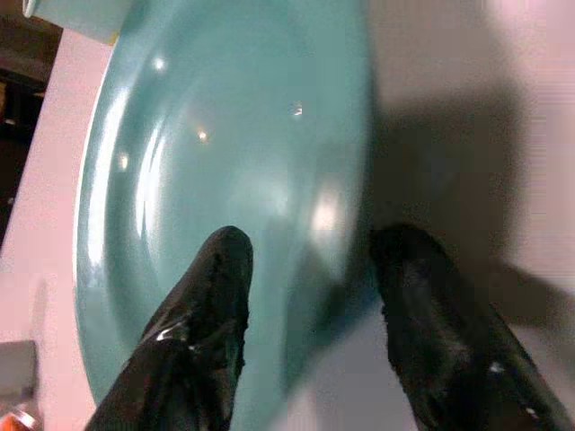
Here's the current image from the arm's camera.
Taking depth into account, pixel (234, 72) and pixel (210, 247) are 98 mm apart.
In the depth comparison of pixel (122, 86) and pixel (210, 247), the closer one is pixel (210, 247).
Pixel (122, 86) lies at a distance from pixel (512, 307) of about 212 mm.
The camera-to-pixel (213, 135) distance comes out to 165 mm.
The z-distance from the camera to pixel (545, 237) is 75 mm.
